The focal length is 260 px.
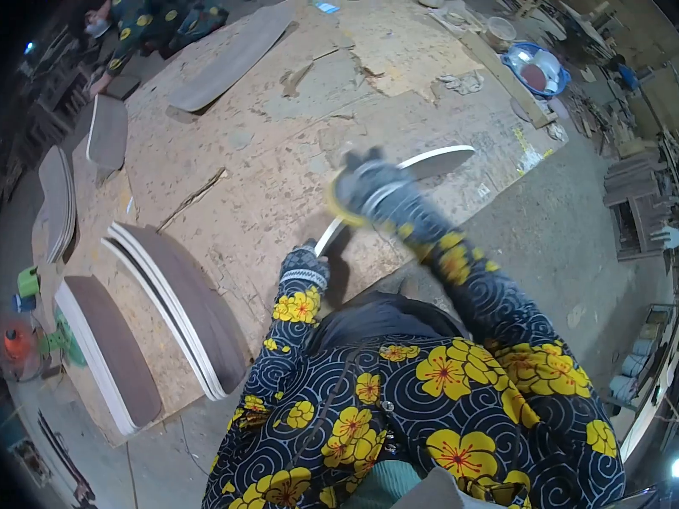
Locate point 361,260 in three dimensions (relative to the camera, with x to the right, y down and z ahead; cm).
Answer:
(5.3, 1.4, 64.1)

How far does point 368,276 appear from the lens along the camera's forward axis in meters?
0.641

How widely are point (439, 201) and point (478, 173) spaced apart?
0.169 m

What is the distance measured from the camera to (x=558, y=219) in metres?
1.495

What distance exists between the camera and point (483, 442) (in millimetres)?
142

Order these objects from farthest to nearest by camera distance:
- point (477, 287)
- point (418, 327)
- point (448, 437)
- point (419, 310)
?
point (419, 310) → point (418, 327) → point (477, 287) → point (448, 437)

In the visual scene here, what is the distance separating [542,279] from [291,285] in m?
1.826

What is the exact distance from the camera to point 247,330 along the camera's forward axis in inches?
24.20

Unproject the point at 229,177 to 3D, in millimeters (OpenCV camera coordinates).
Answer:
(-299, -209, 642)

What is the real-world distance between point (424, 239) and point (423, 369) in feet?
0.531

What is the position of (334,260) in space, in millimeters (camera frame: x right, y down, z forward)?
(-13, 15, 640)

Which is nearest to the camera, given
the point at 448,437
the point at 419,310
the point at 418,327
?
the point at 448,437

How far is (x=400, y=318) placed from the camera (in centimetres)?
40.5

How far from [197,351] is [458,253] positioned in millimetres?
491

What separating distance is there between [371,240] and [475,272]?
361 mm

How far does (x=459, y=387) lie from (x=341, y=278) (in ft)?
1.495

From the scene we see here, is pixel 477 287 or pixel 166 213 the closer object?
pixel 477 287

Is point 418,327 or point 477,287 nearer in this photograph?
point 477,287

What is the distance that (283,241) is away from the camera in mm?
636

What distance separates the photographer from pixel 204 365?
0.435m

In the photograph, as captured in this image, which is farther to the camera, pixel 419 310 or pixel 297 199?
pixel 297 199

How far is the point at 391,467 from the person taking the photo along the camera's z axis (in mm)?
151

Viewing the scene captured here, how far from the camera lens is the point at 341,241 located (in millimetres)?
639
